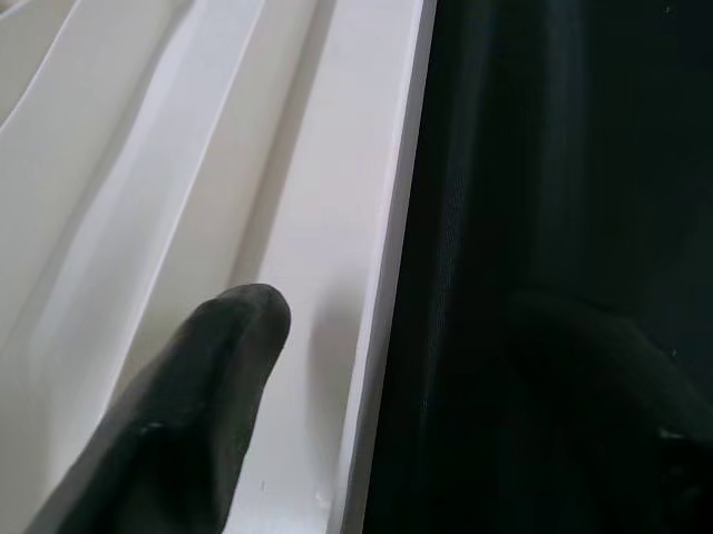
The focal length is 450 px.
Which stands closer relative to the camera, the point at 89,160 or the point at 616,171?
the point at 616,171

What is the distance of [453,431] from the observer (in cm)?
10.9

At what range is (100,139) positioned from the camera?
20.9 centimetres

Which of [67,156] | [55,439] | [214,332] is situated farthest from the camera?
[67,156]

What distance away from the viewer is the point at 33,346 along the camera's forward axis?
16.9 cm

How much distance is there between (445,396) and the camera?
0.368 ft

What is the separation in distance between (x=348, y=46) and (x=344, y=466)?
16.1 cm

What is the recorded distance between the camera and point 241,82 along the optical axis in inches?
7.55

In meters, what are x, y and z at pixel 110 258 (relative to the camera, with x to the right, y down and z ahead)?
(-0.096, -0.001, 0.180)

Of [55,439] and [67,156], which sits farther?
[67,156]

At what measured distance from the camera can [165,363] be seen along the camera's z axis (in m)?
0.06

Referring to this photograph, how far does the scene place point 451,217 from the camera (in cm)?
14.3

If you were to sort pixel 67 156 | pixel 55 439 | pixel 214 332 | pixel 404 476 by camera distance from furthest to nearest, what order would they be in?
1. pixel 67 156
2. pixel 55 439
3. pixel 404 476
4. pixel 214 332

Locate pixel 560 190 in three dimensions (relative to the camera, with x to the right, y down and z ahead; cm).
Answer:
(6.5, -2.2, 14.4)

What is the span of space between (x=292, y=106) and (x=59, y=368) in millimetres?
131

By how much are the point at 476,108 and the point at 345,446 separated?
12.2cm

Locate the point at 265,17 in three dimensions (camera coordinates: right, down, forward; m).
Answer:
(-0.039, -0.106, 0.197)

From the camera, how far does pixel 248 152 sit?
178 millimetres

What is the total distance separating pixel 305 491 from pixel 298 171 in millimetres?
108

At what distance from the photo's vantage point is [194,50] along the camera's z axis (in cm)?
21.8

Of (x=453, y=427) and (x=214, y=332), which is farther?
(x=453, y=427)

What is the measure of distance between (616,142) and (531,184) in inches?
1.19
